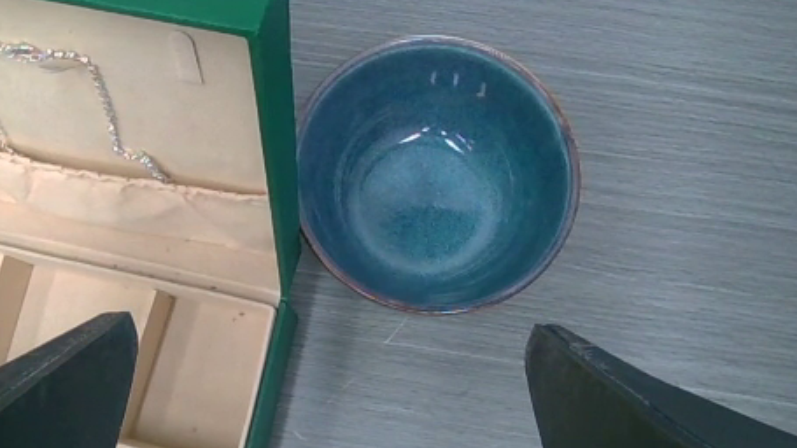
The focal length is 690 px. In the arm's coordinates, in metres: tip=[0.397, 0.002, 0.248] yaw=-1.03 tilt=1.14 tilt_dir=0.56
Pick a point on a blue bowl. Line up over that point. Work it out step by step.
Blue bowl: at (438, 153)
Spot straight below the gripper: (346, 400)
Offset right in the picture ≈ 0.051 m
Offset up in the picture ≈ 0.136 m
Picture right, in the arm's axes = (cos(yaw), sin(yaw)) = (cos(-1.03), sin(-1.03)) = (0.515, -0.857)
Picture up, in the arm's axes = (-sin(yaw), cos(yaw)) = (0.857, 0.515)
Move = offset right · picture right + offset up · picture up = 0.051 · (0.515, -0.857) + 0.136 · (0.857, 0.515) = (0.143, 0.026) m
Target = tip + move = (0.397, 0.002) + (0.143, 0.026) = (0.540, 0.028) m
Length of the move = √(0.143² + 0.026²) = 0.145 m
Lined up before the move (within 0.02 m)? 0.145 ≥ 0.02, so no
